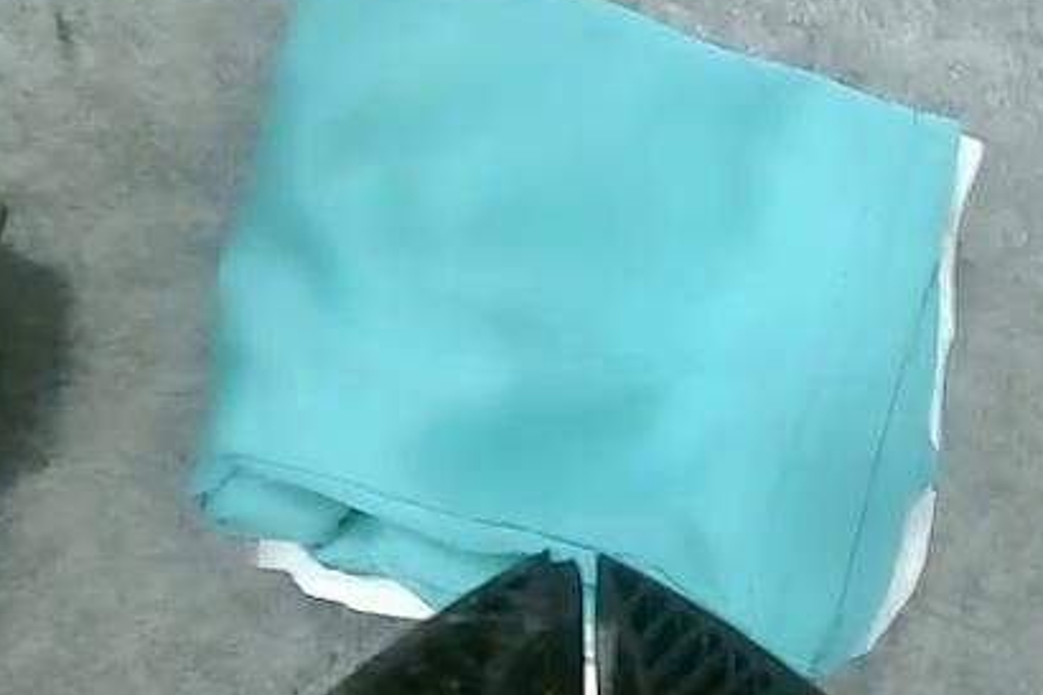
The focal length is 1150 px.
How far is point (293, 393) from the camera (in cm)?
23.0
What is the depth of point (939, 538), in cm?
32.5
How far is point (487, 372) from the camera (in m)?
0.25
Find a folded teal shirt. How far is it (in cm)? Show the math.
Location: (563, 271)
Edge pixels: (226, 238), (942, 370)
Size in pixels = √((942 - 226)² + (370 - 238)²) = 728 px
Real size ≈ 16.9 cm
Depth = focal length · real size / size in pixels = 1150 · 16.9 / 728 = 26.7 cm
